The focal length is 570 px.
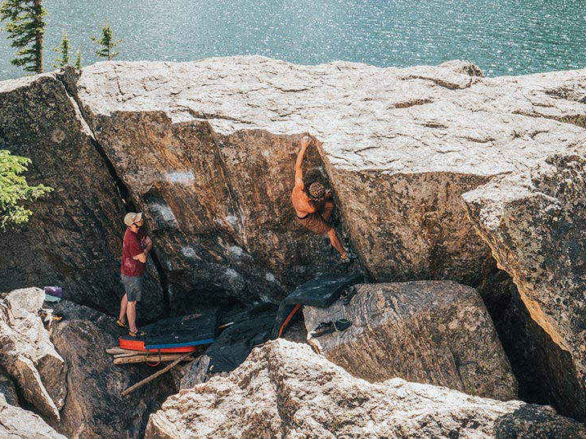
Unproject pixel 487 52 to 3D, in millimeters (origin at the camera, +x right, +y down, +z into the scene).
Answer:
(16112, -13847, 47289)

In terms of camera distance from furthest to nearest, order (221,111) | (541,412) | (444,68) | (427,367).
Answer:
(444,68) > (221,111) > (427,367) > (541,412)

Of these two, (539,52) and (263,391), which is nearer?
(263,391)

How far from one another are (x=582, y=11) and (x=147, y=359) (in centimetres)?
6047

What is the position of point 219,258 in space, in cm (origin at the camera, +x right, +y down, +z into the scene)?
(-171, 89, 1328)

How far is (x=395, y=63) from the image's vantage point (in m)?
47.0

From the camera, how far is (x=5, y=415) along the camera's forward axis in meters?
9.49

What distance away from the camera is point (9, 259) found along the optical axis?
13441 millimetres

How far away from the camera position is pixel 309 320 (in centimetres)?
1003

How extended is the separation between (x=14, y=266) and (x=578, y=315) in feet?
39.8

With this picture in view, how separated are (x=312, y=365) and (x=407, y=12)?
61668mm

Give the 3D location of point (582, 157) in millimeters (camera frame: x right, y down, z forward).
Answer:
(3274, -700, 6445)

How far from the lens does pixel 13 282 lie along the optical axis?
44.6 feet

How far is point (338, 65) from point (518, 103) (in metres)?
4.94

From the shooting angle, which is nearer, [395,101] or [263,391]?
[263,391]

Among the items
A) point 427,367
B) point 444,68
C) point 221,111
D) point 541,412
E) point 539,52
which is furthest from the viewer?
point 539,52

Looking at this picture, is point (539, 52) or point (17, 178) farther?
point (539, 52)

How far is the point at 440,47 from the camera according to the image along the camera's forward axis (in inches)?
1947

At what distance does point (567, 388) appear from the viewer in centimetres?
844

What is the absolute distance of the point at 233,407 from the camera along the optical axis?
7.34 meters

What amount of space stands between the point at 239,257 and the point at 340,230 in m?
2.58

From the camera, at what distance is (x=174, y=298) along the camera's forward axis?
1430 centimetres

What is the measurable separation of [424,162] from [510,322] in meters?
3.25
